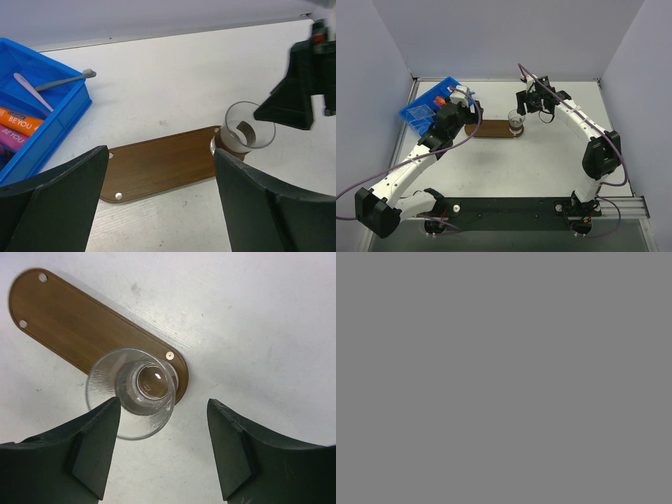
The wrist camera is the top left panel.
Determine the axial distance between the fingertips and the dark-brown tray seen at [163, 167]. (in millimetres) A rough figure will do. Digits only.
108
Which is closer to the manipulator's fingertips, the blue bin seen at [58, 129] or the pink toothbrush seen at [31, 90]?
blue bin
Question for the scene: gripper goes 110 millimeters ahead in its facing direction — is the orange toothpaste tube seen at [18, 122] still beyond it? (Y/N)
Y
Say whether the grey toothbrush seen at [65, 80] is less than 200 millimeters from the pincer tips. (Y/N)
N
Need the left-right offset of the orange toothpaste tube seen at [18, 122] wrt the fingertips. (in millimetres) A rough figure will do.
left by 279
